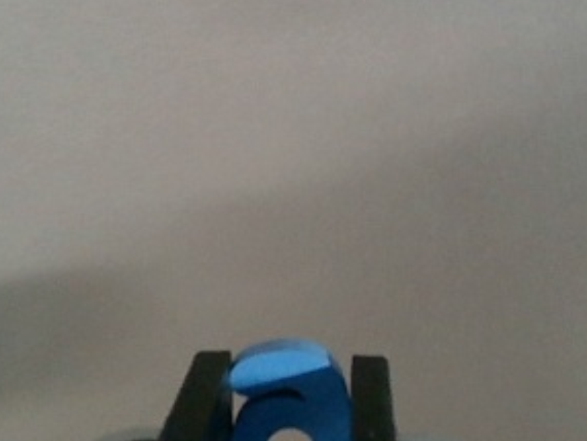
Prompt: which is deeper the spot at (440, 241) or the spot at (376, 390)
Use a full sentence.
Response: Depth comparison of the spot at (440, 241) and the spot at (376, 390): the farther is the spot at (440, 241).

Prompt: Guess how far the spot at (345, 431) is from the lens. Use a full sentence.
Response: Relative to the camera, the spot at (345, 431) sits at a depth of 153 millimetres.

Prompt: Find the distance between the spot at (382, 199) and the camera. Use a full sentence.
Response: The camera is separated from the spot at (382, 199) by 287 millimetres.

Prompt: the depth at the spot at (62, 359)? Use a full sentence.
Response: The depth of the spot at (62, 359) is 283 millimetres.

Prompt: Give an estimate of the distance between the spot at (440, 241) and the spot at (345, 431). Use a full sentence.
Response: The Euclidean distance from the spot at (440, 241) to the spot at (345, 431) measures 153 millimetres.

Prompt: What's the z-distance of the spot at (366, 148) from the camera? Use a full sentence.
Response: The spot at (366, 148) lies at roughly 280 millimetres from the camera.

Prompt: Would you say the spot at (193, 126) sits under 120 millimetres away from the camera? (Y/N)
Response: N.

